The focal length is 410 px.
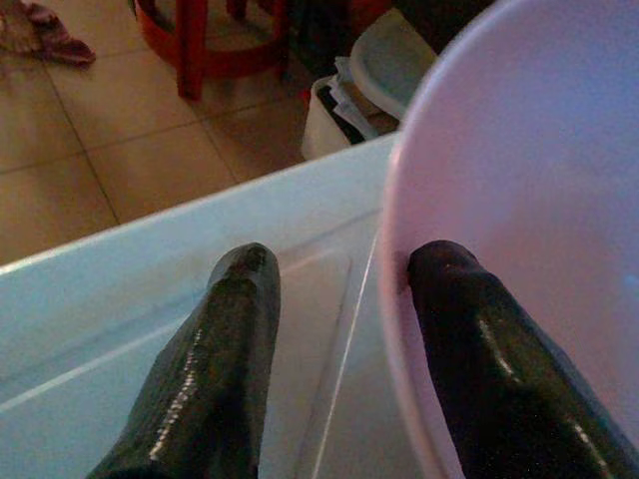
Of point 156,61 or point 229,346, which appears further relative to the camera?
point 156,61

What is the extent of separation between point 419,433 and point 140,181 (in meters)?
0.92

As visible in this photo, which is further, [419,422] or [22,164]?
[22,164]

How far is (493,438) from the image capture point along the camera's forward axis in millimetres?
60

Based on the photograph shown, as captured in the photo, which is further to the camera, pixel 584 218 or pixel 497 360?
pixel 584 218

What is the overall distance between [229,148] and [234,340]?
951mm

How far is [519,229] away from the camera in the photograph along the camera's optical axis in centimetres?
12.6

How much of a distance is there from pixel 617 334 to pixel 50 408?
0.15m

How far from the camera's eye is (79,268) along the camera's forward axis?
3.92 inches

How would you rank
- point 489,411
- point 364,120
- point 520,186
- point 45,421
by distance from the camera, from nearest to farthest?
point 489,411
point 45,421
point 520,186
point 364,120

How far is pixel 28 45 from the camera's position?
94.4 centimetres

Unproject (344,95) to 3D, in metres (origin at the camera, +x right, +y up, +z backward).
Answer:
(0.052, 0.282, -0.815)

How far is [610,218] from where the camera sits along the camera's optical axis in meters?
0.13

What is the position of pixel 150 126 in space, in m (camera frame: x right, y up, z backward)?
(-0.398, 0.256, -0.947)

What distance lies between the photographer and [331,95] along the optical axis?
0.82 m

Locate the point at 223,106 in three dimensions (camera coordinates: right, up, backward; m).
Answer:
(-0.244, 0.326, -1.021)

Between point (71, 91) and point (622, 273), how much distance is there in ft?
3.67

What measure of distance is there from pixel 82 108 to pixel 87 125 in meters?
0.05

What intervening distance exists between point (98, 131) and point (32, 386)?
0.97 m

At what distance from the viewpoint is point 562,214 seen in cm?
12.9

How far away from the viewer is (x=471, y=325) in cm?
6.7

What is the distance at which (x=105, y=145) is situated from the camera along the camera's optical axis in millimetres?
901

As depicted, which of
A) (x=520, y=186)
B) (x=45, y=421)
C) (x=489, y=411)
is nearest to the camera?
(x=489, y=411)
